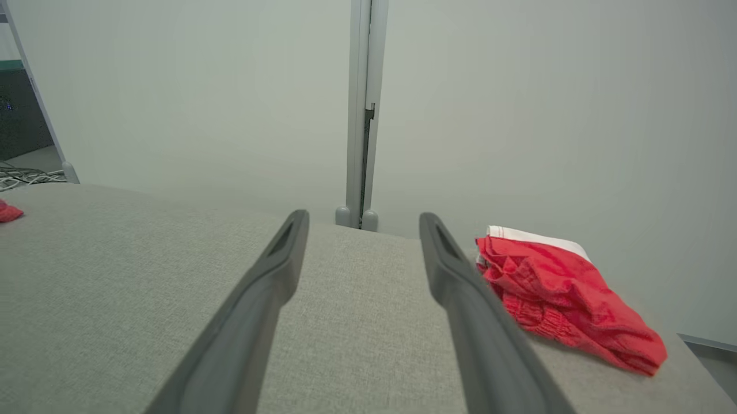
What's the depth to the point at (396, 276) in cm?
31.9 centimeters
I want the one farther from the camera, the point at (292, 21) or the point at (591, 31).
the point at (292, 21)
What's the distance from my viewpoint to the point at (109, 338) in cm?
22.4 centimeters
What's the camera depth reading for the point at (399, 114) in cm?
57.6 centimeters
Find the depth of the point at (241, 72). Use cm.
61.0 centimeters
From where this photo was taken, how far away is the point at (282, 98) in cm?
61.5 centimeters
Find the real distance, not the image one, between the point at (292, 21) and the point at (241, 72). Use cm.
16.0 centimeters
